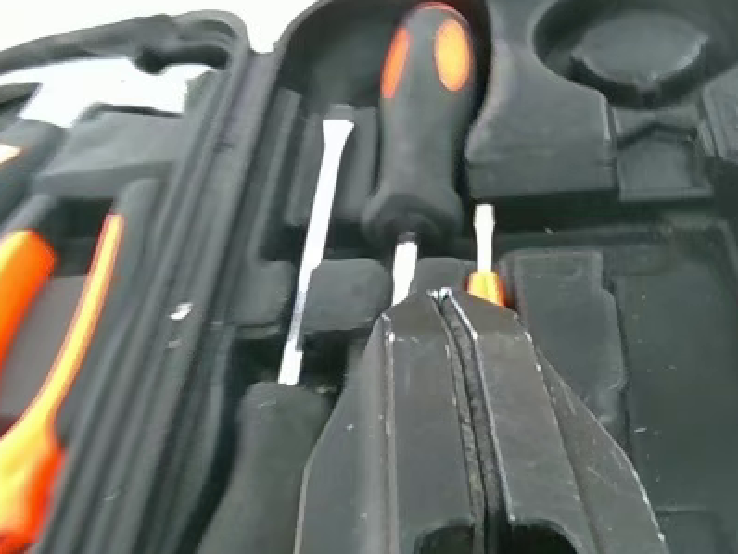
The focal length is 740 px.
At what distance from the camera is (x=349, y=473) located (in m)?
0.06

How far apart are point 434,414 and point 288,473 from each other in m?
0.08

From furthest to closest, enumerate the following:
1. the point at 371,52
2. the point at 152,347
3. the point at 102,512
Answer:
1. the point at 371,52
2. the point at 152,347
3. the point at 102,512

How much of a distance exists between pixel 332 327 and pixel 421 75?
0.08 meters

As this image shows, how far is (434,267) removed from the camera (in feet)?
0.51

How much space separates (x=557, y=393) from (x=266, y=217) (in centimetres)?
12.0

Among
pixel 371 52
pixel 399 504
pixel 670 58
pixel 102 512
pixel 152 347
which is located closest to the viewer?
pixel 399 504

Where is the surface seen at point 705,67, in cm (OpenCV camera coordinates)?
(8.6, -5.4, 18.5)

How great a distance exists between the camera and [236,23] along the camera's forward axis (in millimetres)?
232

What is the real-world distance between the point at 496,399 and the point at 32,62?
0.24 m

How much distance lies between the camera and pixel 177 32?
0.804ft

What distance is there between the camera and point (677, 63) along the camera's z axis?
18.6 centimetres

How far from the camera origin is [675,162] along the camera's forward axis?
0.17m

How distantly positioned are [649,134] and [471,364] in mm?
127

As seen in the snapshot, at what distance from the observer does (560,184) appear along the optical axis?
0.17 metres

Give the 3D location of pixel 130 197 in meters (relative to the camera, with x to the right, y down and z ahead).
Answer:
(-0.060, -0.020, 0.186)

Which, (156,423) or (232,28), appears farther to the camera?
(232,28)

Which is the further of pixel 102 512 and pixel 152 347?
pixel 152 347

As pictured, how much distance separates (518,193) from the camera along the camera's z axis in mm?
172

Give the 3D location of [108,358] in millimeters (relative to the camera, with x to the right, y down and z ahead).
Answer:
(-54, 17, 152)

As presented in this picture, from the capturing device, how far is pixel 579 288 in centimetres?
14.3

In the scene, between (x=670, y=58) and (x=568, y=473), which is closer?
(x=568, y=473)

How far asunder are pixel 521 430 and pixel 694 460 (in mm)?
86
